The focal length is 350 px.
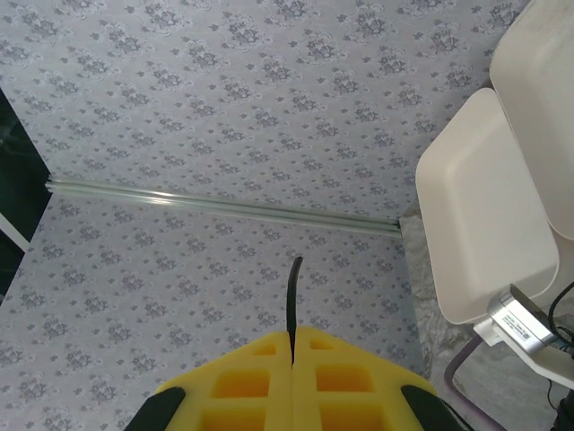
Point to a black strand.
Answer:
[292, 292]

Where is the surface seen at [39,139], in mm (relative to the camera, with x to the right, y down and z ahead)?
(-558, -171, 779)

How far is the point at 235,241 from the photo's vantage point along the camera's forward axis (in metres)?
0.93

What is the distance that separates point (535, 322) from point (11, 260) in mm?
3536

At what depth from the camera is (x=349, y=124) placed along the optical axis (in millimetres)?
725

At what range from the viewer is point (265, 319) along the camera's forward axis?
83.8 centimetres

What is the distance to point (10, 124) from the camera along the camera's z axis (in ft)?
8.74

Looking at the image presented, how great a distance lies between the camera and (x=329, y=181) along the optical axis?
891mm

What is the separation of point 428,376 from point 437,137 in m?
0.52

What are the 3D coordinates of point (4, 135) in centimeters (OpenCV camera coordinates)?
(-215.4, -61.2, 262.8)

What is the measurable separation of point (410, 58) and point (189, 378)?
25.58 inches

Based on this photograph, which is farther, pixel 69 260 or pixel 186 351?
pixel 69 260

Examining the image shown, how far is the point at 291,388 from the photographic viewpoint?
0.06 metres

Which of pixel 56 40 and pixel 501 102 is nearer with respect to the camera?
pixel 501 102

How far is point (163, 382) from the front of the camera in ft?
2.38

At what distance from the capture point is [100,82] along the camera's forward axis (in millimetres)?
651

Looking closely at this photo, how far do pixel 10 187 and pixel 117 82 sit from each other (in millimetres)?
3112

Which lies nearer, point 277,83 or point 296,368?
point 296,368
